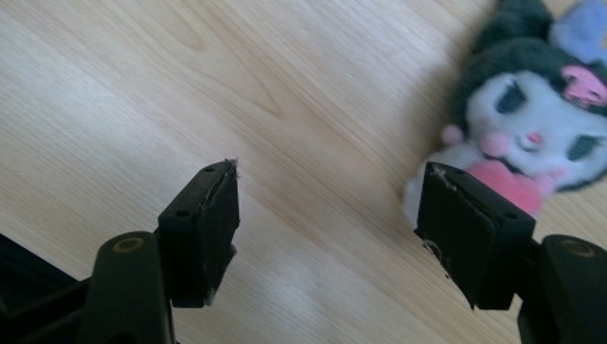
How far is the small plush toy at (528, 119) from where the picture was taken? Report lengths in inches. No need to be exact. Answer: The camera is 5 inches from the small plush toy at (528, 119).
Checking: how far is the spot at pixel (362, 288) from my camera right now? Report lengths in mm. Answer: About 174 millimetres.
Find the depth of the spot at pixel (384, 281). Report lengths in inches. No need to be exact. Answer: It's roughly 7 inches from the lens.
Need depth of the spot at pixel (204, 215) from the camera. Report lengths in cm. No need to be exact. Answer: I'd estimate 7 centimetres.
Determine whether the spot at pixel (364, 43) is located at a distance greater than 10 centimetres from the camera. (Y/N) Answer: Y.
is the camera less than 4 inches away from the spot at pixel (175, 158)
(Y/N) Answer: N.
